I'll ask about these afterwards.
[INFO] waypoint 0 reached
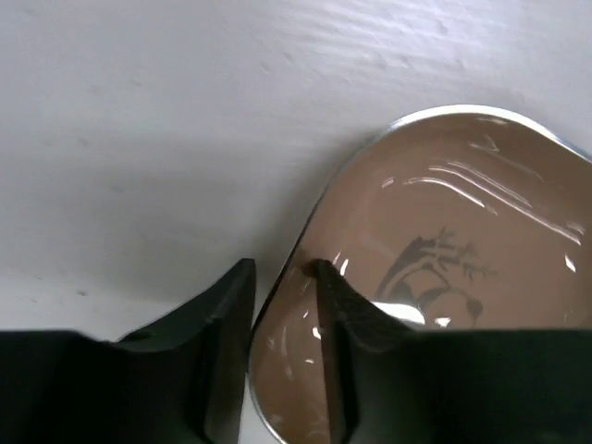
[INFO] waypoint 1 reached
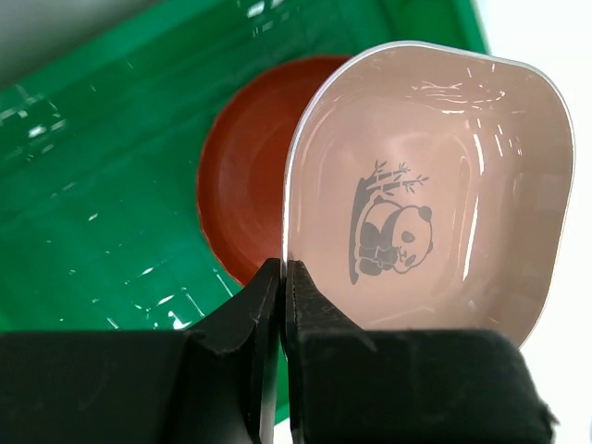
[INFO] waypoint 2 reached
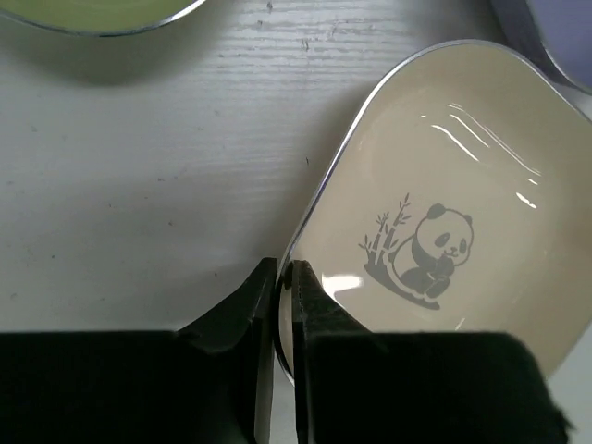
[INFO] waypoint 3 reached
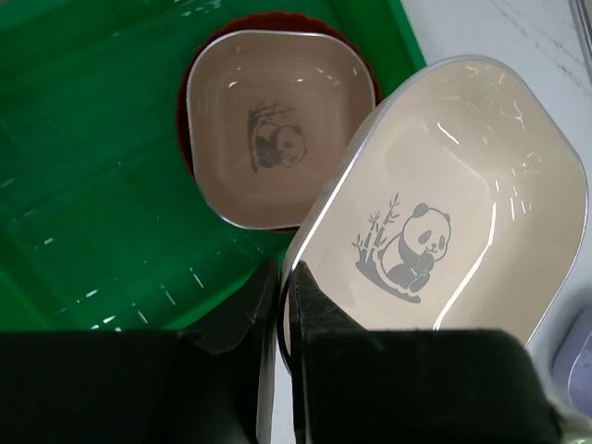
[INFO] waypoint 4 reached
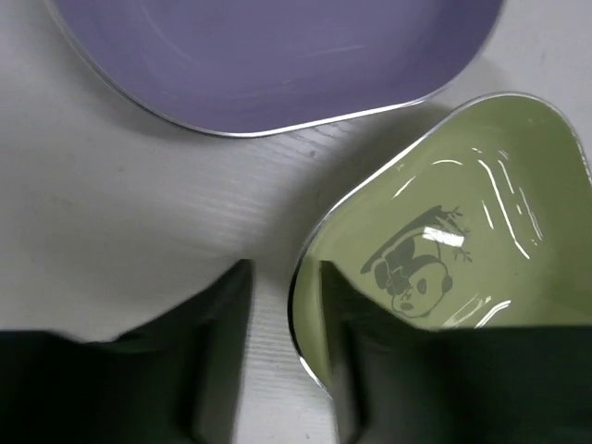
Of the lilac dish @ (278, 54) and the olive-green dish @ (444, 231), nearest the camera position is the lilac dish.
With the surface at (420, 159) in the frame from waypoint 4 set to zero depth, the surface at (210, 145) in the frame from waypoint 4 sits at -0.022m.
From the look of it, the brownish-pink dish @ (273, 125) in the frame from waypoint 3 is 0.299m from the camera.
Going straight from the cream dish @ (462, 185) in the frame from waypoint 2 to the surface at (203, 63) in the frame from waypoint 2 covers 0.120m.
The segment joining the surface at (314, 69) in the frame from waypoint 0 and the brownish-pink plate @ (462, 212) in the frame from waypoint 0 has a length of 0.081m.
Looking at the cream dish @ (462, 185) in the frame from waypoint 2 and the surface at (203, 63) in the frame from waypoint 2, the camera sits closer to the surface at (203, 63) in the frame from waypoint 2.
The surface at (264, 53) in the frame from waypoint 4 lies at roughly 0.132m from the camera.
